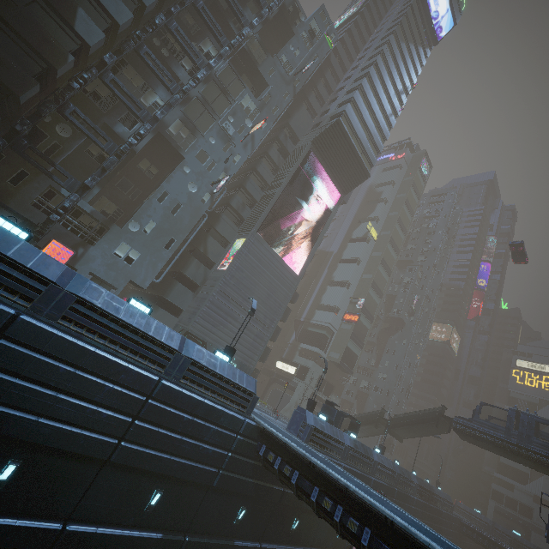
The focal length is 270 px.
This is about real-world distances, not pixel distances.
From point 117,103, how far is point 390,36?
1656 inches

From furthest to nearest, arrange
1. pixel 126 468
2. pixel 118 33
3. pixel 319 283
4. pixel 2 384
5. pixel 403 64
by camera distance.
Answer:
pixel 319 283
pixel 403 64
pixel 118 33
pixel 126 468
pixel 2 384

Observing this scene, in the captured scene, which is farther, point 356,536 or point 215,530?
point 215,530

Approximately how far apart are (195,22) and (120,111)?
12.7m

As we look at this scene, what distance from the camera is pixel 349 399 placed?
6209cm

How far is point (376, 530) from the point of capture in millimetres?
11266

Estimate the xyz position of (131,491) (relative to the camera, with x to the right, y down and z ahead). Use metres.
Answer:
(-6.40, 9.70, 12.30)

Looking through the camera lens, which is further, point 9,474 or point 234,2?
point 234,2

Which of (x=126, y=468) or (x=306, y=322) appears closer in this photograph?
(x=126, y=468)

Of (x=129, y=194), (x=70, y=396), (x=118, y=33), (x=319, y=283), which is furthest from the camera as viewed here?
(x=319, y=283)

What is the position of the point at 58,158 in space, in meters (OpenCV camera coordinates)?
(-15.73, -8.48, 20.02)

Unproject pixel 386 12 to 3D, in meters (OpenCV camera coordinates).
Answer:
(21.41, -50.12, 52.50)

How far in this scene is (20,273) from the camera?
32.6 ft

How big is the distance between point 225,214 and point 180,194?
635 cm

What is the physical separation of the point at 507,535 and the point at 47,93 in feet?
289

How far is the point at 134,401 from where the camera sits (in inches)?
475

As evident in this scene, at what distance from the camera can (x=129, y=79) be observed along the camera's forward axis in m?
23.0

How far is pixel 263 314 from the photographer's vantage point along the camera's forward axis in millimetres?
30859

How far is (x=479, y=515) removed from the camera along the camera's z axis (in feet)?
173

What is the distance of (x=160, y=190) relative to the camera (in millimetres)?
24719

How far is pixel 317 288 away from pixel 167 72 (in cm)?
4601

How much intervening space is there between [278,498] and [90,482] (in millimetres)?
11857

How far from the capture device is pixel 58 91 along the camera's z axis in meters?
18.2
